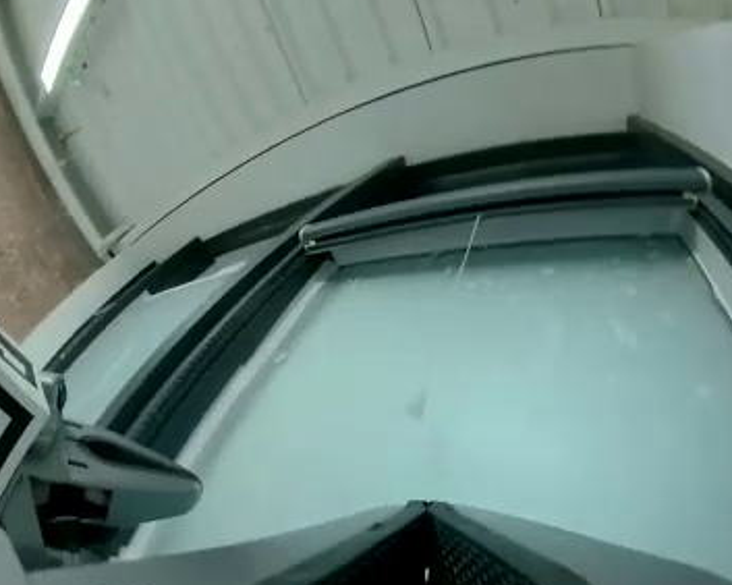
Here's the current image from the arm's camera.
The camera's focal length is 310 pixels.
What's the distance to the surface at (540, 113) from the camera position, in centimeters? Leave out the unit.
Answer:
99.1
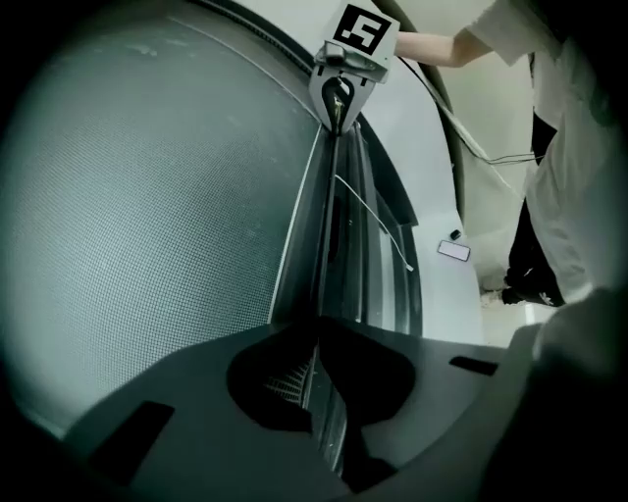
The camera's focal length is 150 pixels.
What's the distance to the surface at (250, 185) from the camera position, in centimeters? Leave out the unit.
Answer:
17.5
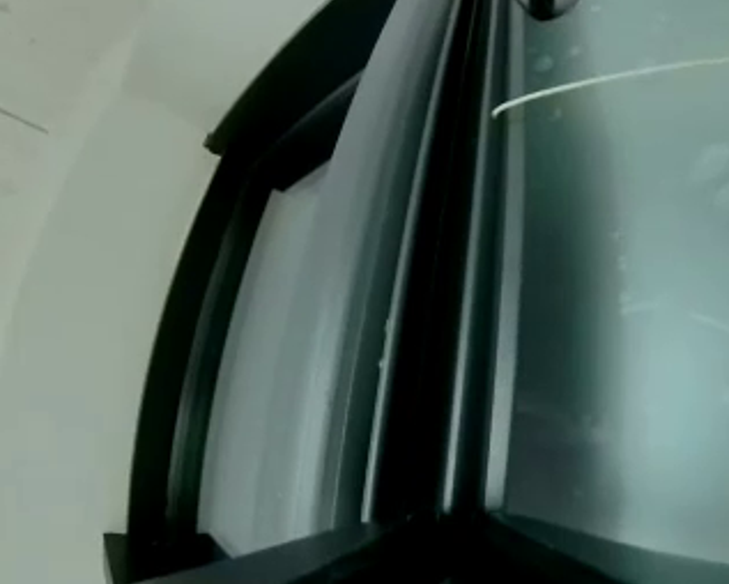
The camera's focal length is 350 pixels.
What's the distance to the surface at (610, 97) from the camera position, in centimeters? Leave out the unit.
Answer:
18.8
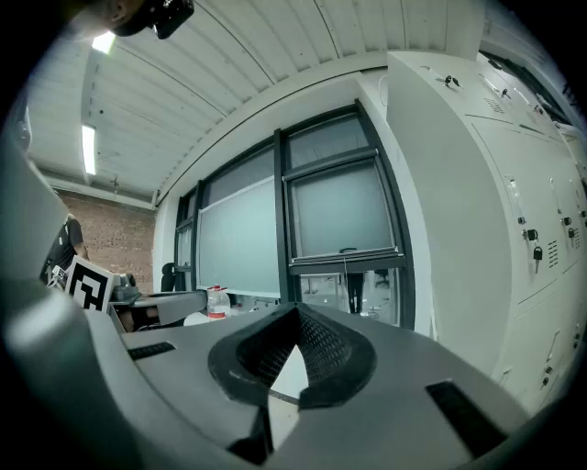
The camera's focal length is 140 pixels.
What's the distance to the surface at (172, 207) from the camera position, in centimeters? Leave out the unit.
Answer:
224.5
